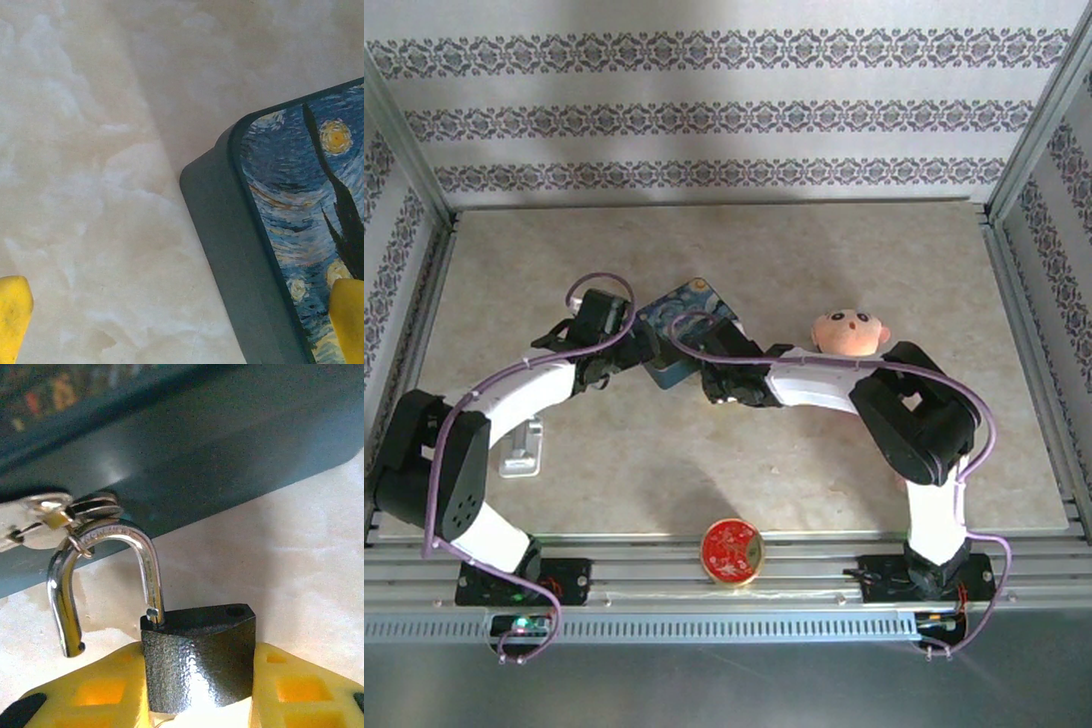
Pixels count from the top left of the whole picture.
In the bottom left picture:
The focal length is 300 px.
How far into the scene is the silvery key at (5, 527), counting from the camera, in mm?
About 52 mm
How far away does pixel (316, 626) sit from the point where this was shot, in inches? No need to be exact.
About 4 in
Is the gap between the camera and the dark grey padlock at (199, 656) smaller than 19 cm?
Yes
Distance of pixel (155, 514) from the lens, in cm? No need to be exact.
About 8 cm
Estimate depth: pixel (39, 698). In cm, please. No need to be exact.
About 6 cm
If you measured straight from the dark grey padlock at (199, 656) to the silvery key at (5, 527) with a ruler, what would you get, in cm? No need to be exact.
About 5 cm
